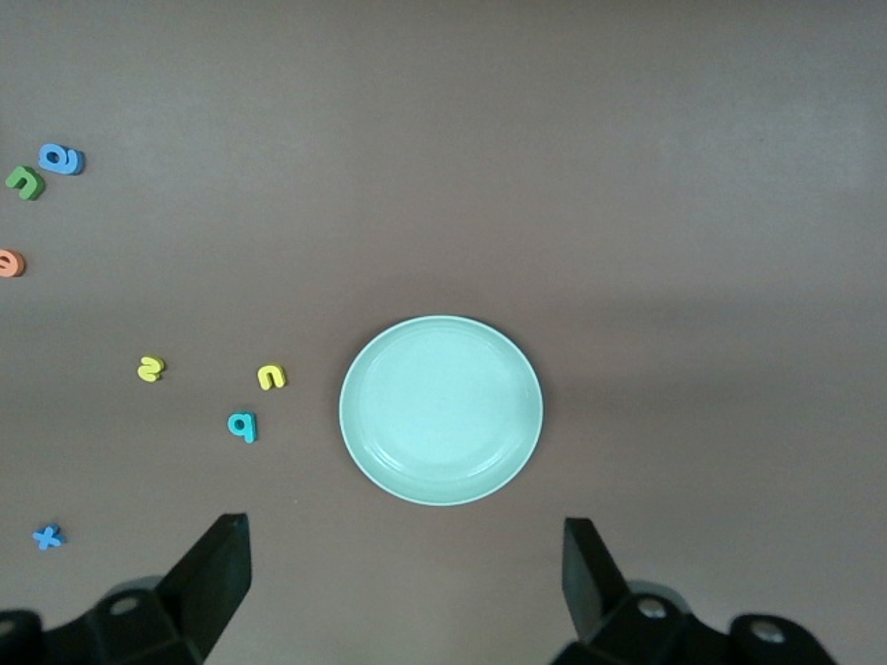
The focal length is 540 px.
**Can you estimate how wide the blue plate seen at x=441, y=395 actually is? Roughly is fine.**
about 0.20 m

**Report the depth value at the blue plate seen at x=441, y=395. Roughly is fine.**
about 0.54 m

